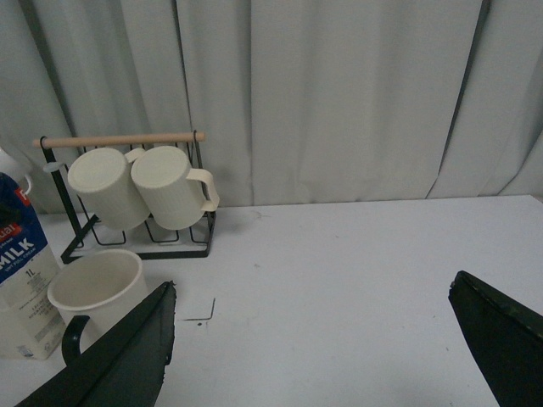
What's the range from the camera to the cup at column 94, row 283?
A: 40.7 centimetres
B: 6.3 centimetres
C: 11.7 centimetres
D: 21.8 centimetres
A
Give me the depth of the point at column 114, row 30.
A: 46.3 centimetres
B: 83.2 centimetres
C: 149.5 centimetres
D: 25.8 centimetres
A
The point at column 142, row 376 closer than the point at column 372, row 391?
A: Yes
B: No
A
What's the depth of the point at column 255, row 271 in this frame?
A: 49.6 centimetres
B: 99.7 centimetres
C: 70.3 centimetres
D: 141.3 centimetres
A
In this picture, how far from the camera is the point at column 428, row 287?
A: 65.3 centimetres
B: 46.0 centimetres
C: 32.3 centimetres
B
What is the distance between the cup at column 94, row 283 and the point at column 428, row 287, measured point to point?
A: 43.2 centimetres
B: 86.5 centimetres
A
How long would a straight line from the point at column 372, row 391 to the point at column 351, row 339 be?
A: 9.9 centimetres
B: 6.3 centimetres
B
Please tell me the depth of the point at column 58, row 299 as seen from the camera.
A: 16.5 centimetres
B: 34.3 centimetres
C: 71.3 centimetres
B
